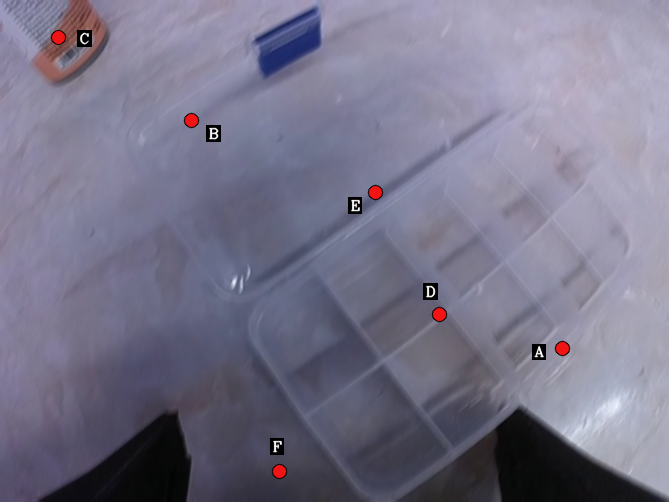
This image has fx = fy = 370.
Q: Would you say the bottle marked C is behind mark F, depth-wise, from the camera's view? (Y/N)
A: Y
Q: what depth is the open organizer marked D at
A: ~110 mm
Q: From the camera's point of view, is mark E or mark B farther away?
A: Mark B
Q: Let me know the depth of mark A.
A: ~101 mm
